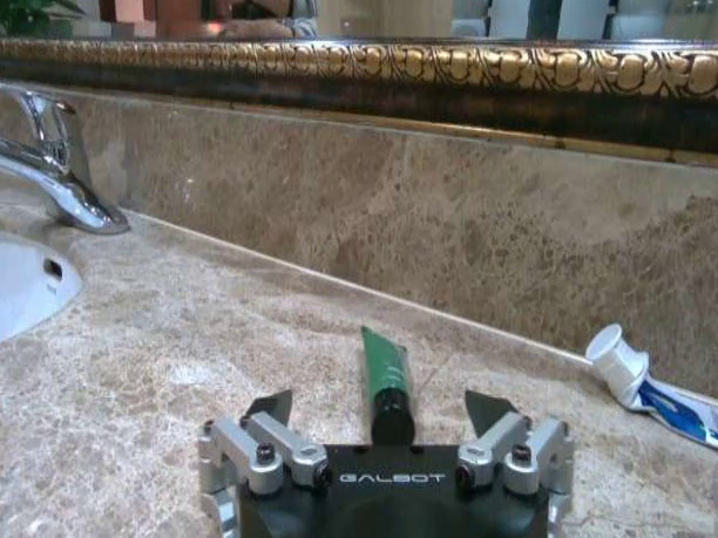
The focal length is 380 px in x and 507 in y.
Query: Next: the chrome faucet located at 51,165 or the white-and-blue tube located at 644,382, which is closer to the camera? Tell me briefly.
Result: The white-and-blue tube is closer.
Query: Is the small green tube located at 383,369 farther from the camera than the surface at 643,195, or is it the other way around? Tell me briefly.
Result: The surface at 643,195 is deeper.
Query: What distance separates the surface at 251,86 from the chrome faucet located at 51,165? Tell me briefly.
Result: Approximately 0.264 meters.
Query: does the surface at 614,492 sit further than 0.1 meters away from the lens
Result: Yes
